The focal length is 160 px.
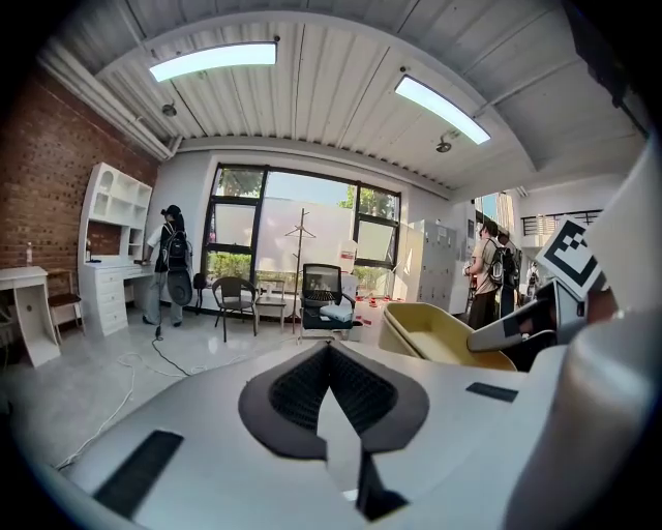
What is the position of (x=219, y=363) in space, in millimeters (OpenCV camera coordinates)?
(-933, 844, 1069)

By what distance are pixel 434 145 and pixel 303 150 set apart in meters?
1.919

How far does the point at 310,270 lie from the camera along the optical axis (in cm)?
176.3

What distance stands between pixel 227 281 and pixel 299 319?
3.660 ft

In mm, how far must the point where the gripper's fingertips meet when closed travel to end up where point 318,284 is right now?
1637

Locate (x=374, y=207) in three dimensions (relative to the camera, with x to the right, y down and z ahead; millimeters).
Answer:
(889, -1109, 2715)

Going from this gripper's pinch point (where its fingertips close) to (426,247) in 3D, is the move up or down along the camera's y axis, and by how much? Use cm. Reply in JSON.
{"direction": "up", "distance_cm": 34.8}

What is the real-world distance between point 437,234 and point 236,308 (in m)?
2.989

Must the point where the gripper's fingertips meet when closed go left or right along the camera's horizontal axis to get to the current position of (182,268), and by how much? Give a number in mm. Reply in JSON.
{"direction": "left", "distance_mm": 1689}

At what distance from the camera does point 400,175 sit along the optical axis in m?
2.347

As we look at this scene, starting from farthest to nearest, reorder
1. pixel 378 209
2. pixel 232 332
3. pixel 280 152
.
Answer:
pixel 378 209 > pixel 280 152 > pixel 232 332

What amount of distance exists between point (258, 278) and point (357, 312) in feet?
5.285

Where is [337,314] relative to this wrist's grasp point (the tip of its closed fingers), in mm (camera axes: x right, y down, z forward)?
(96, 403, 1361)

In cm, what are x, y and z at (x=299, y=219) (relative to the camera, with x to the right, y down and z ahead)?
(-45.1, -77.5, 246.9)

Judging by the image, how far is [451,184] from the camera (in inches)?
95.04

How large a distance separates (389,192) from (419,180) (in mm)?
611

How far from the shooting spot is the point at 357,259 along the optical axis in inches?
104.30

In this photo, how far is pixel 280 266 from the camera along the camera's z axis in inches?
96.14

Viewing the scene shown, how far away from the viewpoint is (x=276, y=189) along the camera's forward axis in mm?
2375

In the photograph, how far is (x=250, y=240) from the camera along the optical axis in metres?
2.323

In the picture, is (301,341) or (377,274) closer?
(301,341)

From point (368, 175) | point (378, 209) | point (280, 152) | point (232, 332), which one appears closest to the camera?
point (232, 332)

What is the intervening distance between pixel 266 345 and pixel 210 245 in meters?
1.844

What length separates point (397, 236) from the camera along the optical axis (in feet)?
9.041

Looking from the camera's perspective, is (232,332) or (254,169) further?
(254,169)

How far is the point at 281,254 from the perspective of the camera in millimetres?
2437
